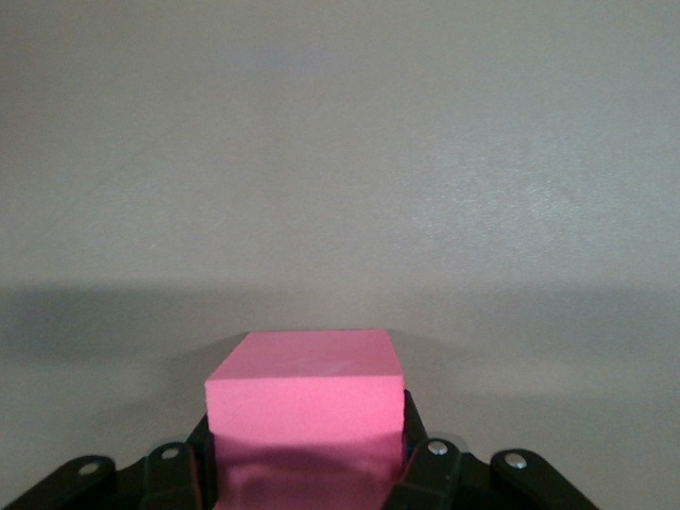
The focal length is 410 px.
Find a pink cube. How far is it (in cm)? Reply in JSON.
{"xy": [305, 404], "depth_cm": 11.6}
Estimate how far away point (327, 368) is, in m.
0.124
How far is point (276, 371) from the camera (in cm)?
12.1
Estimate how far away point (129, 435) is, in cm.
18.4
